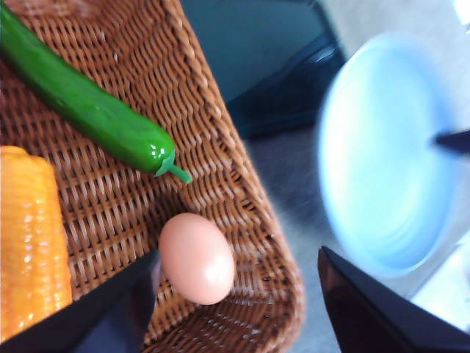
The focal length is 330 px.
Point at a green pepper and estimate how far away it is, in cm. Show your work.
Pixel: (103, 118)
Edges: (69, 122), (98, 86)
Apparent size = sqrt((98 - 69)^2 + (122 - 86)^2) = 46 px
Actual size: about 2.8 cm
Distance = focal length * actual size / apparent size = 330 * 2.8 / 46 = 20.1 cm
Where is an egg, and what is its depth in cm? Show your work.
Pixel: (198, 265)
Edges: (173, 218), (220, 300)
Apparent size = sqrt((220 - 173)^2 + (300 - 218)^2) = 95 px
Actual size: about 5.9 cm
Distance = focal length * actual size / apparent size = 330 * 5.9 / 95 = 20.5 cm
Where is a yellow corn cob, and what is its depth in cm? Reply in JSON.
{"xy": [34, 283], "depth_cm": 14.8}
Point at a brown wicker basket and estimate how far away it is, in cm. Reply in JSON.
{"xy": [136, 47], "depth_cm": 24.3}
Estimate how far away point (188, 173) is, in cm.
23.4
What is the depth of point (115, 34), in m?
0.249
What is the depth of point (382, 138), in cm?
33.9
